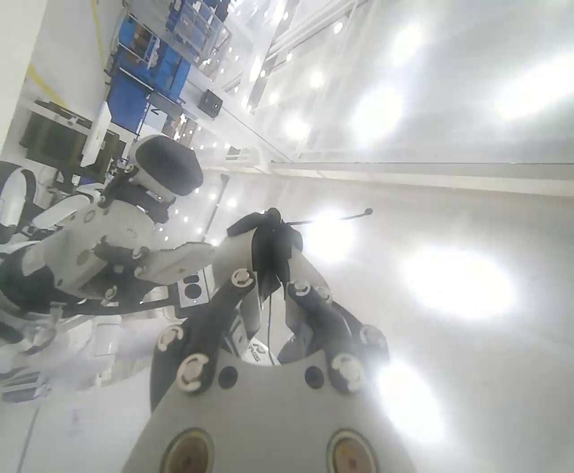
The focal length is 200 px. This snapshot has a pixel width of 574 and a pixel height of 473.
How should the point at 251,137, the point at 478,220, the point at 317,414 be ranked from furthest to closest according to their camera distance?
the point at 251,137 > the point at 478,220 > the point at 317,414

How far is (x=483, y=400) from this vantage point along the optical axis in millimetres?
1446

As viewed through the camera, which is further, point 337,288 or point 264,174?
point 264,174

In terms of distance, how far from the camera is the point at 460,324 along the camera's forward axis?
5.520 ft

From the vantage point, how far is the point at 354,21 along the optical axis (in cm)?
347.7

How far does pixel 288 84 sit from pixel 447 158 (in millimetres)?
3977

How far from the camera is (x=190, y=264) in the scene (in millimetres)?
159

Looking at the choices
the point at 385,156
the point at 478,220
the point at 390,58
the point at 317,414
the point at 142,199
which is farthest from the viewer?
the point at 390,58

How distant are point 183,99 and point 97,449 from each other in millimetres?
4619

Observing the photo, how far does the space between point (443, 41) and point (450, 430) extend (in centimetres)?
396.3

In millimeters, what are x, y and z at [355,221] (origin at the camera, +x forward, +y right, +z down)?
(2726, 1090, -179)

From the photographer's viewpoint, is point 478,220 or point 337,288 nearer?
point 478,220

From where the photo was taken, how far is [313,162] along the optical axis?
3.234 metres

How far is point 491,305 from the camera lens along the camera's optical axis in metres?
1.484

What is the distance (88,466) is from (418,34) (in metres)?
4.359

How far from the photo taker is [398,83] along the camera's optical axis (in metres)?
2.621

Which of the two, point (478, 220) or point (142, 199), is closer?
point (142, 199)

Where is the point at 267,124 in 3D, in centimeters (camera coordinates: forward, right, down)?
(471.4, -19.0, -261.2)

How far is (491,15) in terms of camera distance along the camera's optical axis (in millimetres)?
2102

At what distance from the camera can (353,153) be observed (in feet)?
9.413

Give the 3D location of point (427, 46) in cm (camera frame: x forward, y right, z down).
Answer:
(251.1, 190.3, -237.0)

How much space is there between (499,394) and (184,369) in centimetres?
233.4

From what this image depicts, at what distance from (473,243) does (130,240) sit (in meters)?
2.523
